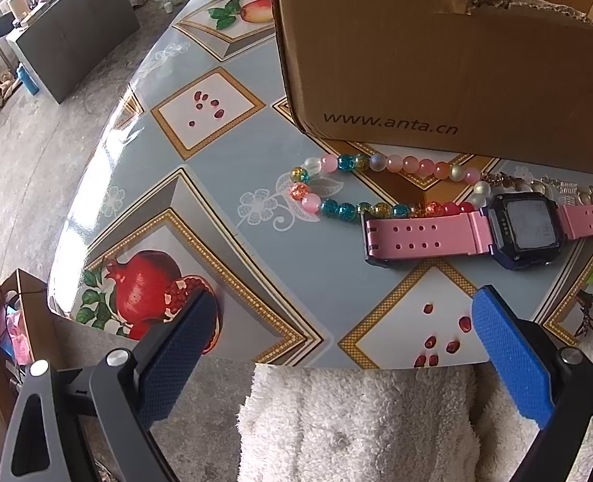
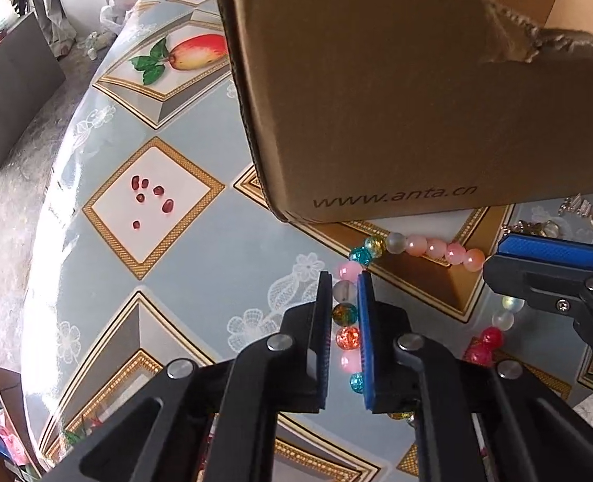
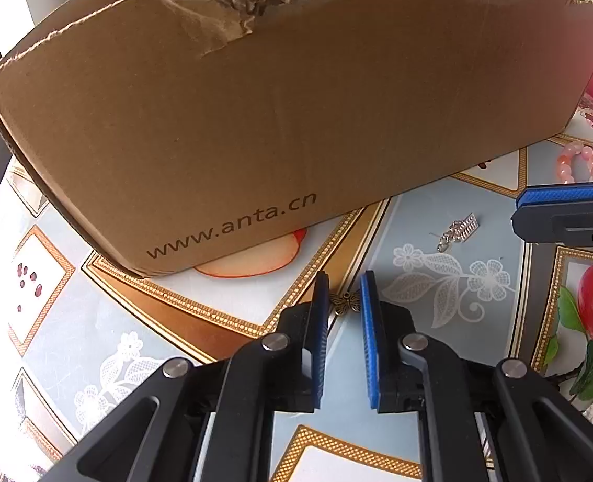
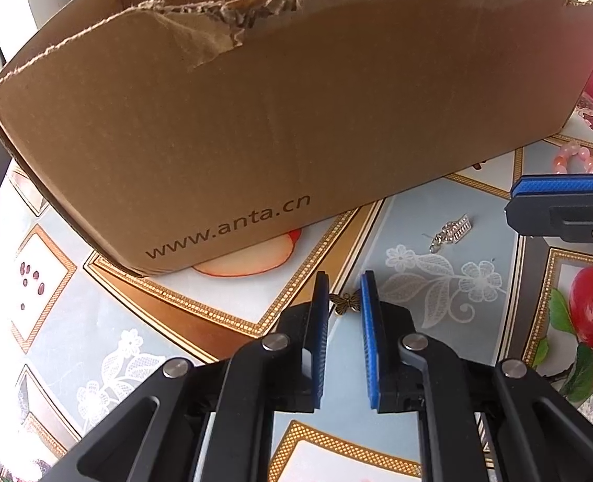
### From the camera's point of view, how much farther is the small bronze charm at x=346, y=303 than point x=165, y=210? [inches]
0.8 inches

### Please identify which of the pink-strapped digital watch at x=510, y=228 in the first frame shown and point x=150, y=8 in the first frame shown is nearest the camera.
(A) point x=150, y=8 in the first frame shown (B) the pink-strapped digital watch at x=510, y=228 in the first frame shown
B

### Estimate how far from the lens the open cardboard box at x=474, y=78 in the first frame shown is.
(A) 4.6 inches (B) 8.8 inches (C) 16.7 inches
A

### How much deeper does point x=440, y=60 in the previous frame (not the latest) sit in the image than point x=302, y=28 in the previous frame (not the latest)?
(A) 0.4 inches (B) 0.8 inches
B

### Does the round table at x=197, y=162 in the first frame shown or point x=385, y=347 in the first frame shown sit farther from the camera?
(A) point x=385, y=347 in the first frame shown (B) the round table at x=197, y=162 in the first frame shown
B

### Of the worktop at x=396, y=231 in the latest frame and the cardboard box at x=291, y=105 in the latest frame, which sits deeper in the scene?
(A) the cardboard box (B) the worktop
B

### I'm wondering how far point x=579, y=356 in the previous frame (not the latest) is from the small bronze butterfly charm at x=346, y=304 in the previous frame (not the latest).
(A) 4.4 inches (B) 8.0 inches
A

